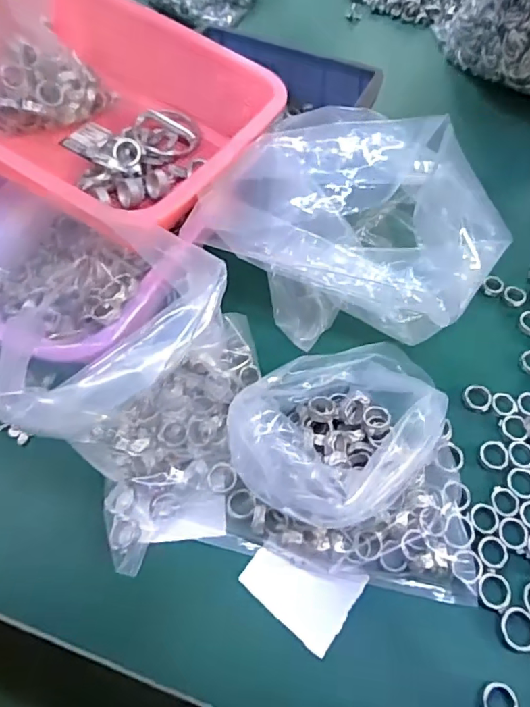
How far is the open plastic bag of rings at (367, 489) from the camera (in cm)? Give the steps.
Edges: (382, 342), (382, 586)
True span ~ 17.3 cm
Apparent span = 586 - 342 = 244 px
Focal length ~ 510 px
Depth = focal length * true span / apparent span = 510 * 17.3 / 244 = 36.2 cm
